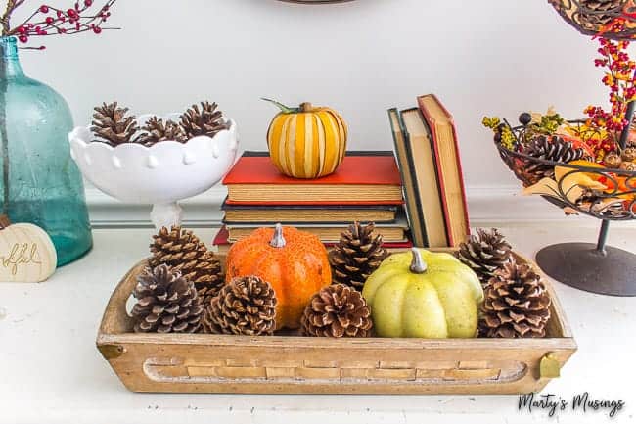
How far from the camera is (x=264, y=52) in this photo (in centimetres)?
87

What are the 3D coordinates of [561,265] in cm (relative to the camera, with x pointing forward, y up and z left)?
(74, -8, -35)

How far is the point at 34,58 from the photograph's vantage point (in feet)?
2.91

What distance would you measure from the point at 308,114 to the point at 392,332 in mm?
327

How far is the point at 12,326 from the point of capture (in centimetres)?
62

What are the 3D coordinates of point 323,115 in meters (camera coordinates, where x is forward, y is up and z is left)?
(0.70, 0.13, -0.01)

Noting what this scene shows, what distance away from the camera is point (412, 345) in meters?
0.47

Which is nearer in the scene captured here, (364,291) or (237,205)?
(364,291)

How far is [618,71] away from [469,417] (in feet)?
1.63

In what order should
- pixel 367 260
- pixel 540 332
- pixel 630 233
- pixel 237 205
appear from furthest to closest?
pixel 630 233 > pixel 237 205 > pixel 367 260 > pixel 540 332

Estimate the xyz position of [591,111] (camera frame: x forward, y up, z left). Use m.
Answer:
(0.71, 0.14, -0.38)

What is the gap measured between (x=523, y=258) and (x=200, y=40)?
62 centimetres

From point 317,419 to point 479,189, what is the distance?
0.59 m

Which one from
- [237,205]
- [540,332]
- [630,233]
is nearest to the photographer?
[540,332]

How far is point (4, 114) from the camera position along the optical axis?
711 mm

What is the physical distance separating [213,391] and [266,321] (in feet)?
0.30

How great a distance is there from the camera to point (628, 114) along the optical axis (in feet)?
2.22

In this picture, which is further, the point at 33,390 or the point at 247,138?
the point at 247,138

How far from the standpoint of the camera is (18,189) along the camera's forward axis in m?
0.75

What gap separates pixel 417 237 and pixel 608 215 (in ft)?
0.76

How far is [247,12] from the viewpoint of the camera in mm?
850

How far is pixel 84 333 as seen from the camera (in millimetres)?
610

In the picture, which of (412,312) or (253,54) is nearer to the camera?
(412,312)
